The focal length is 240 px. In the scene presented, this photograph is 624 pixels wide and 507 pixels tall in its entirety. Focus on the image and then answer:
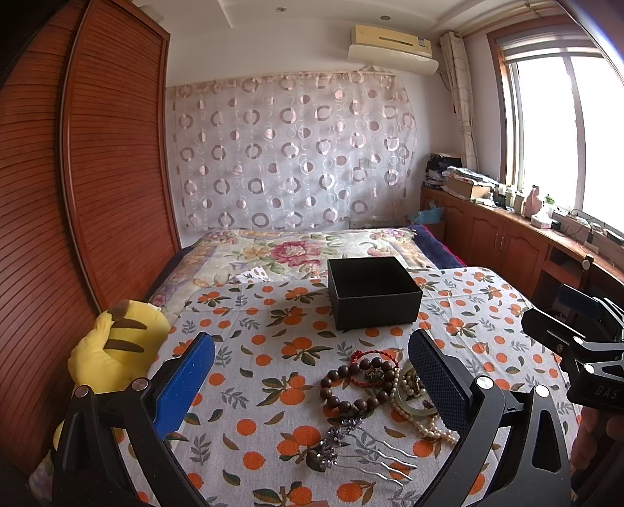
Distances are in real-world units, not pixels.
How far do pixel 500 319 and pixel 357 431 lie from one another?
1.052ft

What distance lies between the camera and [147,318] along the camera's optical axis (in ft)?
1.55

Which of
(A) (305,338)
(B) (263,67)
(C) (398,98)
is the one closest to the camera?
(A) (305,338)

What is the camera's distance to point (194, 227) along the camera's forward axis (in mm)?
2143

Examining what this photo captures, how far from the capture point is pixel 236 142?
1.86 metres

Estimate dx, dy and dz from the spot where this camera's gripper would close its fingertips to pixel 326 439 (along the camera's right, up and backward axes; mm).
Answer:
(15, -135, -58)

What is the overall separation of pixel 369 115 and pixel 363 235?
1.26 meters

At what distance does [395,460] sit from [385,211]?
2271 millimetres

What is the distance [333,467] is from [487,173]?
235.6cm

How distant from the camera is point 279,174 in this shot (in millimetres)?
2029

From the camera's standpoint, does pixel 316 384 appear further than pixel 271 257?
No

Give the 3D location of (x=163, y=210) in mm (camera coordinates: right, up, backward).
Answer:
(-802, 300, -1100)

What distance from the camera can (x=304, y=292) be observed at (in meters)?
0.44

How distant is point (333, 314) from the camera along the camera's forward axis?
14.73 inches

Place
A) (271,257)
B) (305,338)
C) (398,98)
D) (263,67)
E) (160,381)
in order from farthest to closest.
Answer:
(398,98) > (263,67) > (271,257) > (305,338) > (160,381)

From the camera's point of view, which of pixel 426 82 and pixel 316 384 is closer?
pixel 316 384

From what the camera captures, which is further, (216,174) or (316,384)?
(216,174)

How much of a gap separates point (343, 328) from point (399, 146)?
2.17 meters

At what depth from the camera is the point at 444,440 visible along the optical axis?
0.546ft

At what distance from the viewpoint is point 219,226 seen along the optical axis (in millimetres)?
2174

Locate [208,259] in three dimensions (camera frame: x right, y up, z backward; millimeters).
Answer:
(-517, 31, -1124)

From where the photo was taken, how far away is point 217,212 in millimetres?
2116

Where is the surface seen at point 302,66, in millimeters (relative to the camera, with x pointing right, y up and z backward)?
(-82, 1788, -1614)

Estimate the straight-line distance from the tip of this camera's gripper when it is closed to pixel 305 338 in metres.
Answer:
0.21

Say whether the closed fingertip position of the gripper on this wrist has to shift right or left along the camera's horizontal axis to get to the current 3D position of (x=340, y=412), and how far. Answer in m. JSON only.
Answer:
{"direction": "right", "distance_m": 0.031}

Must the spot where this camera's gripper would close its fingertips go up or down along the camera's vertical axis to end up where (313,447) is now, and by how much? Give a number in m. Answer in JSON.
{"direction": "down", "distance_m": 0.139}

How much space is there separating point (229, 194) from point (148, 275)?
1328mm
